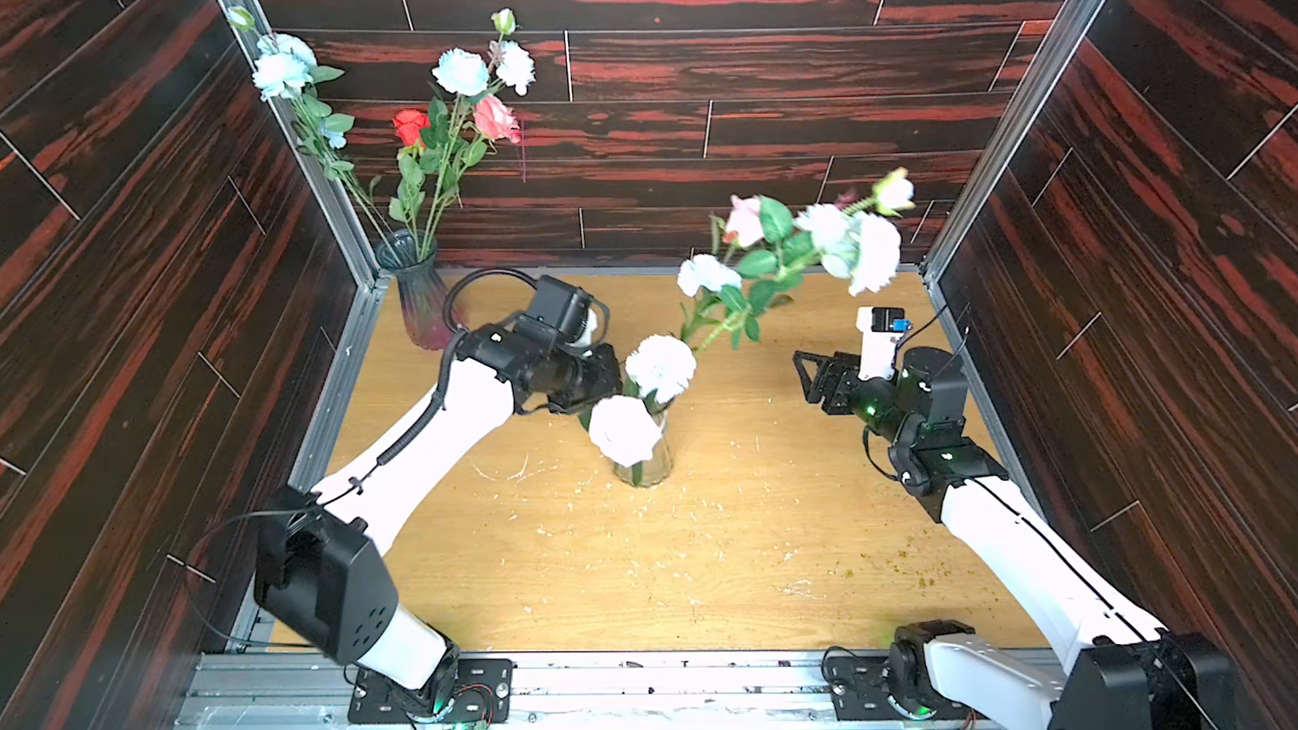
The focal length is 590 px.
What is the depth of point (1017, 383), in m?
1.00
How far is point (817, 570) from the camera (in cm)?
85.3
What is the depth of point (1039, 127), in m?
0.95
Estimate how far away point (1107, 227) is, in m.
0.81
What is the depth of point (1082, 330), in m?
0.85
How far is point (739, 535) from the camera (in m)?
0.89
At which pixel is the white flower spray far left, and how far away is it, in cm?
(284, 66), 80.7 cm
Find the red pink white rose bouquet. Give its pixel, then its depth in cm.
(468, 112), 85.9 cm
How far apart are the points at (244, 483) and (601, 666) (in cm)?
57.1
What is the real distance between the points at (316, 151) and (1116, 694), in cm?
103.3
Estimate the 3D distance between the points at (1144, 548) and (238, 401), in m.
1.25
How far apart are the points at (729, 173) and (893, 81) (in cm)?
29.1
